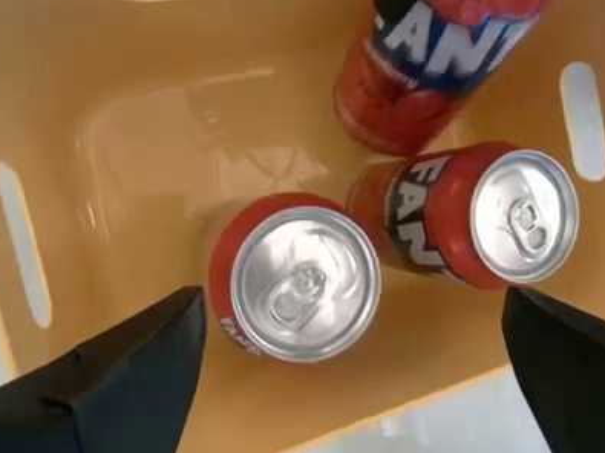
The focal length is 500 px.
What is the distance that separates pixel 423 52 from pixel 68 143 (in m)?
0.18

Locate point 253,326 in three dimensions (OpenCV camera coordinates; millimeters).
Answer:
(-17, 34, 170)

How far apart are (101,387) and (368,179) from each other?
247 mm

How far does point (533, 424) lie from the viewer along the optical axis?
1.191ft

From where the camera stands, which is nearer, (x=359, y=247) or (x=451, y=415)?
(x=359, y=247)

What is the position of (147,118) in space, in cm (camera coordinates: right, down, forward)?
(-8.7, -6.1, 28.3)

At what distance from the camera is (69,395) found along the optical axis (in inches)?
2.42

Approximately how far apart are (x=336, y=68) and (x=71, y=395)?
0.28 meters

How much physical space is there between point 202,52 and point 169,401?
0.723 ft

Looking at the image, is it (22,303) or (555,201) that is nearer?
(22,303)

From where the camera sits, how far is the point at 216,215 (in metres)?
0.29

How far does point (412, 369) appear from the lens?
0.22 metres

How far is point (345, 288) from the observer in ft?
0.58

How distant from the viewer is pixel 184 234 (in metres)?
0.29

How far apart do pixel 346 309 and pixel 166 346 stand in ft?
0.34

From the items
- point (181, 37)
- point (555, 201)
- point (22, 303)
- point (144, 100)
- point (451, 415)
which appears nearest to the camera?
point (22, 303)

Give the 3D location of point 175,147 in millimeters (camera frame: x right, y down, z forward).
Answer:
(-72, -45, 287)

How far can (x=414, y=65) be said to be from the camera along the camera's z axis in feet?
0.68

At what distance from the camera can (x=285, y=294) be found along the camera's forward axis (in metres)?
0.17

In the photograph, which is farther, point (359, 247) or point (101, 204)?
point (101, 204)

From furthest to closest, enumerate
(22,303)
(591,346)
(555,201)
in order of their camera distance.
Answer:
(555,201)
(22,303)
(591,346)

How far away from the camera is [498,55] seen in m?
0.20
